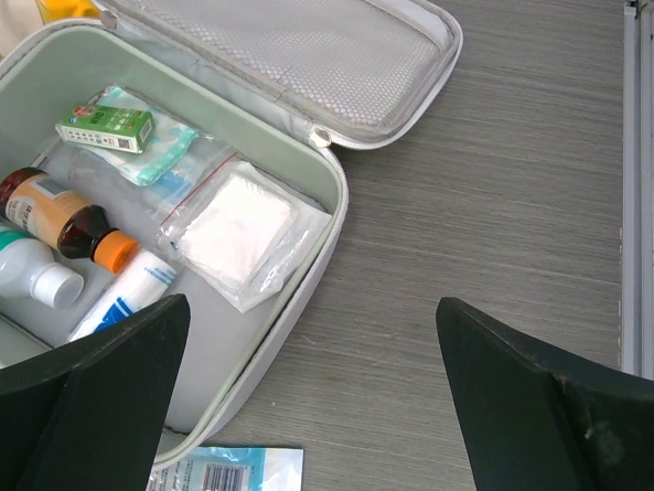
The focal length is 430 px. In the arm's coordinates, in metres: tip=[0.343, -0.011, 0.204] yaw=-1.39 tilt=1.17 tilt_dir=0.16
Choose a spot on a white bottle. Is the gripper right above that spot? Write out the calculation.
White bottle: pixel (10, 263)
Where the gripper would land: (305, 351)
Offset right in the picture ≈ -0.203 m
Offset up in the picture ≈ 0.054 m
Picture right, in the arm's axes = (cos(yaw), sin(yaw)) = (cos(-1.39), sin(-1.39)) = (0.180, -0.984)
Picture up, in the arm's axes = (-sin(yaw), cos(yaw)) = (0.984, 0.180)
Move = offset right × picture right + offset up × picture up = -0.203 × (0.180, -0.984) + 0.054 × (0.984, 0.180) = (0.017, 0.209) m
New position = tip + move = (0.343, -0.011) + (0.017, 0.209) = (0.360, 0.198) m
Distance to move = √(0.017² + 0.209²) = 0.210 m
Lined up (within 0.02 m)? 0.210 ≥ 0.02, so no
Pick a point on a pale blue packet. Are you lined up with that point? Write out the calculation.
Pale blue packet: pixel (216, 480)
Where the gripper would land: (305, 351)
Offset right in the picture ≈ -0.061 m
Offset up in the picture ≈ -0.088 m
Picture right, in the arm's axes = (cos(yaw), sin(yaw)) = (cos(-1.39), sin(-1.39)) = (0.180, -0.984)
Picture up, in the arm's axes = (-sin(yaw), cos(yaw)) = (0.984, 0.180)
Move = offset right × picture right + offset up × picture up = -0.061 × (0.180, -0.984) + (-0.088) × (0.984, 0.180) = (-0.098, 0.044) m
New position = tip + move = (0.343, -0.011) + (-0.098, 0.044) = (0.245, 0.033) m
Distance to move = √((-0.098)² + 0.044²) = 0.107 m
Lined up (within 0.02 m)? 0.107 ≥ 0.02, so no
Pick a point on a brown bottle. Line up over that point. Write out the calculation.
Brown bottle: pixel (54, 213)
Where the gripper would land: (305, 351)
Offset right in the picture ≈ -0.177 m
Offset up in the picture ≈ 0.089 m
Picture right, in the arm's axes = (cos(yaw), sin(yaw)) = (cos(-1.39), sin(-1.39)) = (0.180, -0.984)
Picture up, in the arm's axes = (-sin(yaw), cos(yaw)) = (0.984, 0.180)
Move = offset right × picture right + offset up × picture up = -0.177 × (0.180, -0.984) + 0.089 × (0.984, 0.180) = (0.056, 0.190) m
New position = tip + move = (0.343, -0.011) + (0.056, 0.190) = (0.399, 0.179) m
Distance to move = √(0.056² + 0.190²) = 0.198 m
Already lined up (within 0.02 m)? 0.198 ≥ 0.02, so no
